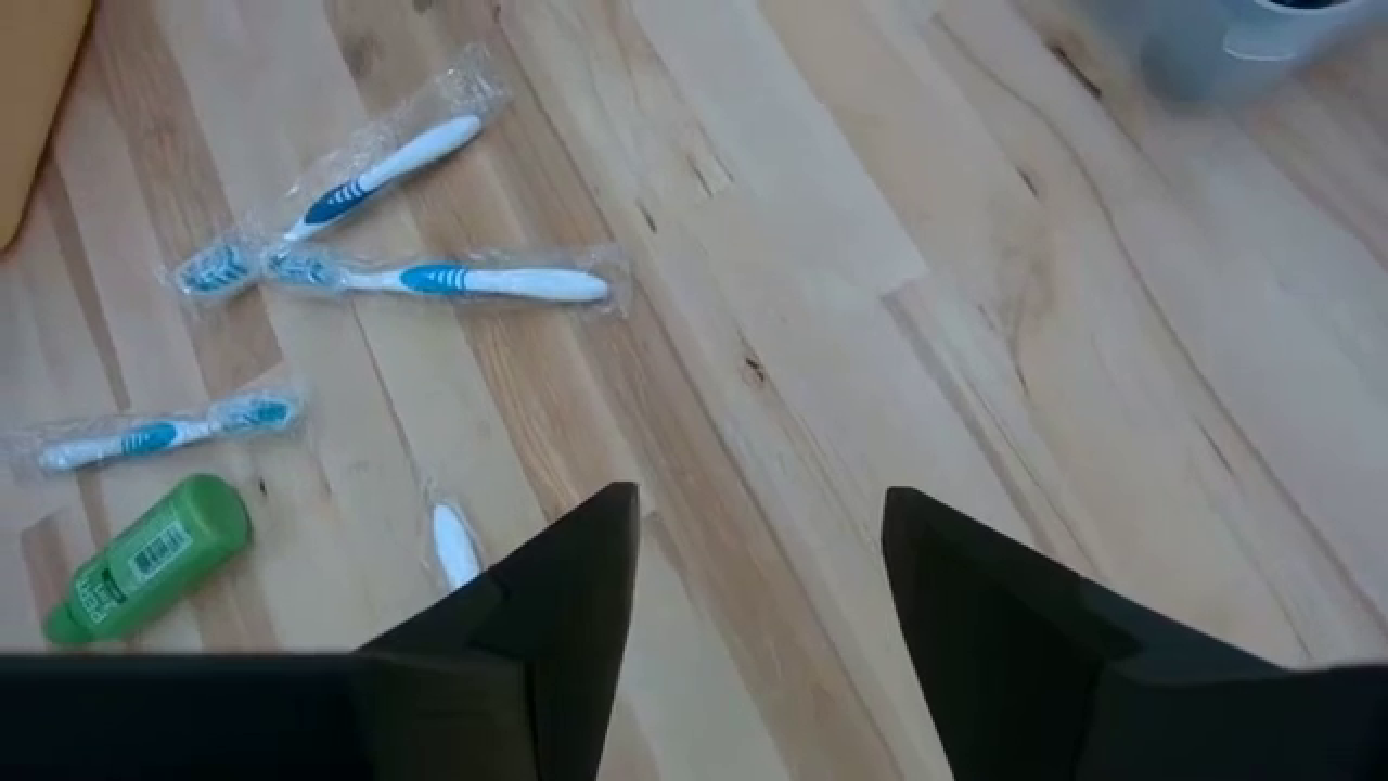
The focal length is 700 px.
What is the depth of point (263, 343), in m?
0.329
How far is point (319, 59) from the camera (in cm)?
34.6
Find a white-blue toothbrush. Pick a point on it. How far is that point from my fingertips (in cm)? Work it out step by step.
Where the fingertips would meet: at (763, 514), depth ≈ 10.9 cm
White-blue toothbrush: at (220, 272), depth ≈ 32.2 cm
Ahead = object depth − fingertip depth = 32.2 − 10.9 = 21.3 cm
Right of the fingertips ≈ -23.1 cm
Down from the fingertips ≈ -7.6 cm
Distance = √(ahead² + right² + down²) = √(21.3² + (-23.1)² + (-7.6)²) = 32.3 cm
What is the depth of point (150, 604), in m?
0.304
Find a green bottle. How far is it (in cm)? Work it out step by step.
Location: (189, 532)
Edges: (53, 641), (236, 495)
Apparent span = √((236 − 53)² + (641 − 495)²) = 234 px
Physical span ≈ 10.6 cm
Distance from the camera = focal length × physical span / apparent span = 700 × 10.6 / 234 = 31.7 cm
